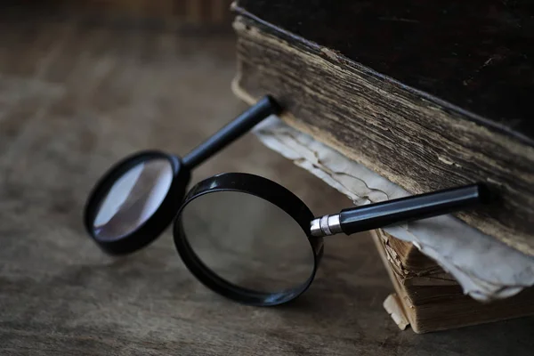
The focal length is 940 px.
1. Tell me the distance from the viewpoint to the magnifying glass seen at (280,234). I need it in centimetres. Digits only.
54.5
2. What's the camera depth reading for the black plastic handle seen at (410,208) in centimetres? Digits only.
43.8
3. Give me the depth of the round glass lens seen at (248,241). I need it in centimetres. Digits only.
55.4
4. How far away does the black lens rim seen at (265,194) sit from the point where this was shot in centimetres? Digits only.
46.0
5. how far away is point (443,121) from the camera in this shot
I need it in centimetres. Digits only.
43.9
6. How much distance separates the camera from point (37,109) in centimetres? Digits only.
65.8
